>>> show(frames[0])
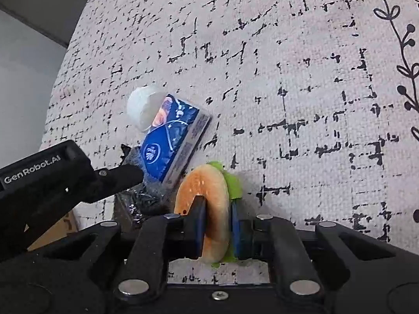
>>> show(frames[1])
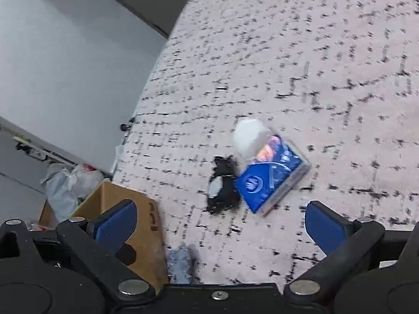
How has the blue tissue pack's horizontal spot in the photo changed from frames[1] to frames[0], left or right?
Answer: left
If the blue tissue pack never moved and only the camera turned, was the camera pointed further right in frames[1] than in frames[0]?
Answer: no
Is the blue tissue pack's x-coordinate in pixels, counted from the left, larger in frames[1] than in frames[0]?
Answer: yes
